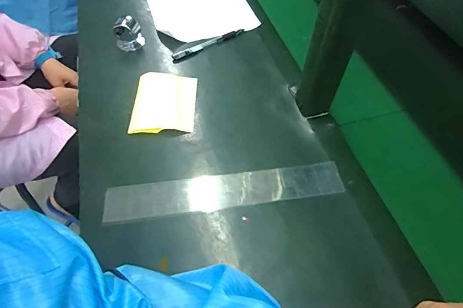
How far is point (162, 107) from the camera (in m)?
0.535
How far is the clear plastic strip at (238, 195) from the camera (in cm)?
45.2
